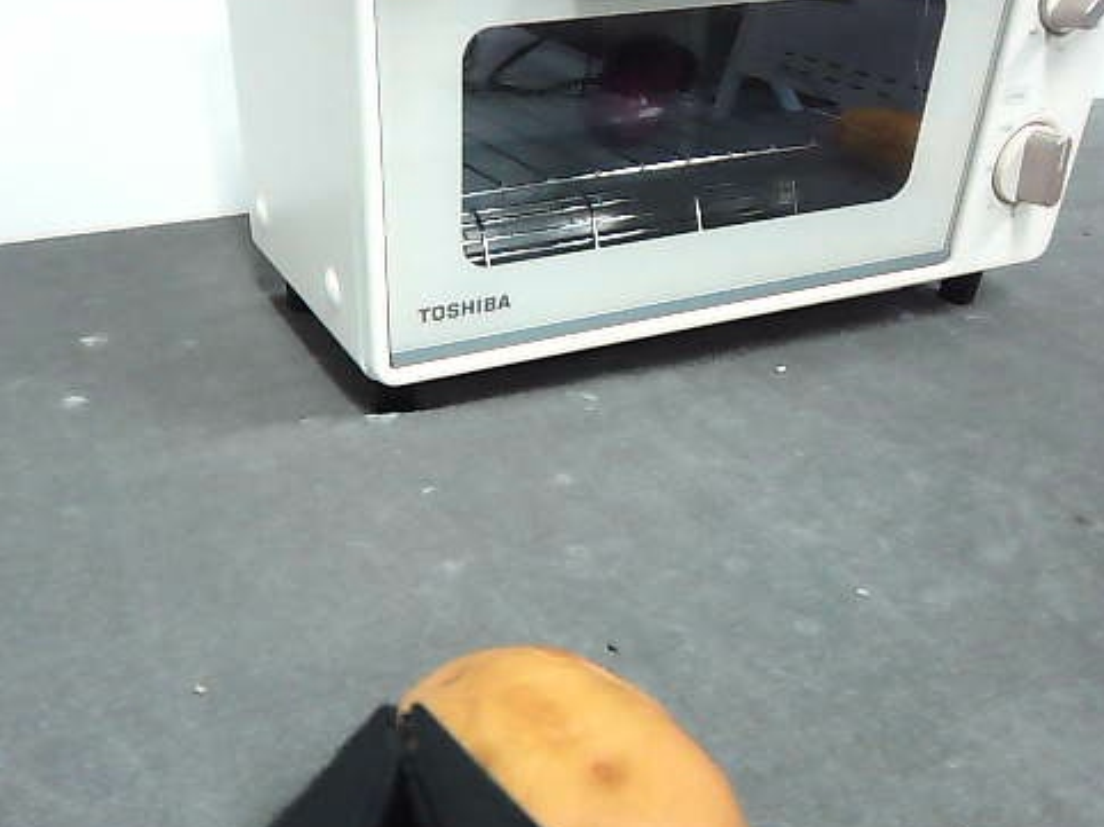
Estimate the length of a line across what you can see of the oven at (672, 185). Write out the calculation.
Actual span ~ 39.8 cm
Opposite edges: (246, 185), (1066, 185)
Span in pixels = 1066 - 246 = 820 px
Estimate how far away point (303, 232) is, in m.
0.484
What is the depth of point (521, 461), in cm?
42.5
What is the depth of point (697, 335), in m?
0.524
